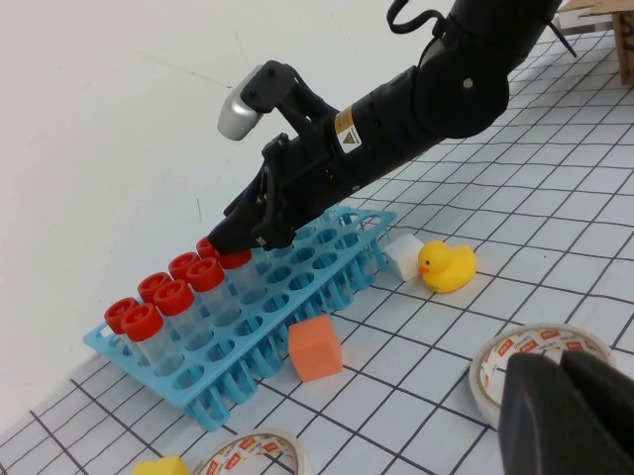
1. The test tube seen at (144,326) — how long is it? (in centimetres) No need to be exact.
Somewhere around 6 centimetres.
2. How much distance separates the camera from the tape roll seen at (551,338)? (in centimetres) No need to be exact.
About 42 centimetres from the camera.
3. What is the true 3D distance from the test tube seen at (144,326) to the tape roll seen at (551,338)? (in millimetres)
Around 296 millimetres, point to point.
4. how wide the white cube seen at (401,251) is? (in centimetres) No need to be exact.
My estimate is 3 centimetres.
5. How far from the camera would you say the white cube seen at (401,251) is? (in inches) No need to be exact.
Estimated at 22 inches.
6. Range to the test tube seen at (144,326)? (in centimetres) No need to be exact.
Estimated at 46 centimetres.
